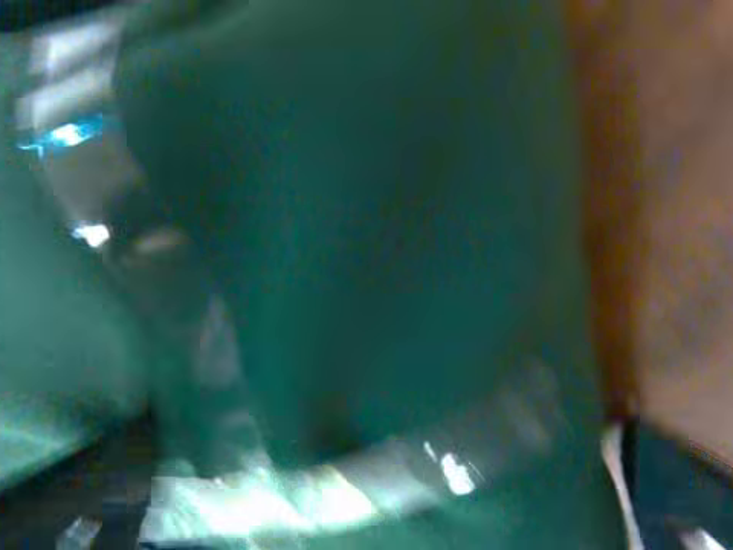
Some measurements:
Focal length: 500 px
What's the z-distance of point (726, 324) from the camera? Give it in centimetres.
The camera is 7.7 cm from point (726, 324).

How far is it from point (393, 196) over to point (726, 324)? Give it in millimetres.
Estimated: 58 mm.

